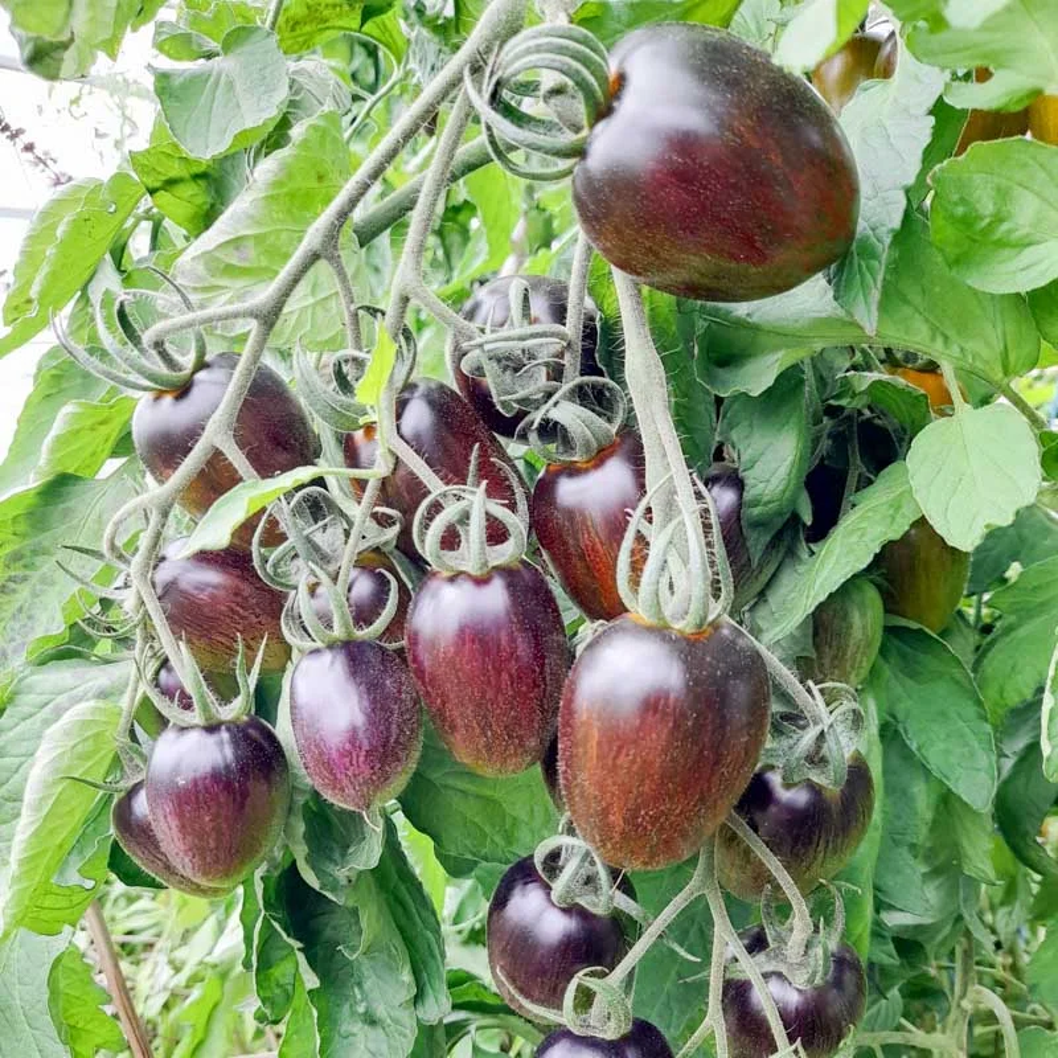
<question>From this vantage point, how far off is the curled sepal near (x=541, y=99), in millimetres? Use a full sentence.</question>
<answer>Measured from the camera, the curled sepal near (x=541, y=99) is 262 mm away.</answer>
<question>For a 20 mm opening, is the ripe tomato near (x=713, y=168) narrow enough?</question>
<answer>No</answer>
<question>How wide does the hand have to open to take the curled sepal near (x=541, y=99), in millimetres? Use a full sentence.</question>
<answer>The real width of the curled sepal near (x=541, y=99) is roughly 20 mm.</answer>
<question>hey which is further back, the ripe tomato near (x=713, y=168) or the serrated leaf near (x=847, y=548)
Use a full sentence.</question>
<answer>Of the ripe tomato near (x=713, y=168) and the serrated leaf near (x=847, y=548), the one with the larger depth is the serrated leaf.</answer>
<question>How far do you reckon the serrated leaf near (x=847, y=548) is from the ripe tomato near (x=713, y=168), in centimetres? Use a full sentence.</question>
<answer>The distance from the serrated leaf near (x=847, y=548) to the ripe tomato near (x=713, y=168) is 8.6 cm.</answer>
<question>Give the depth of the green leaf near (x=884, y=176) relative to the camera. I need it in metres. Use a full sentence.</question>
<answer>Along the camera's viewing axis, the green leaf near (x=884, y=176) is 0.282 m out.</answer>
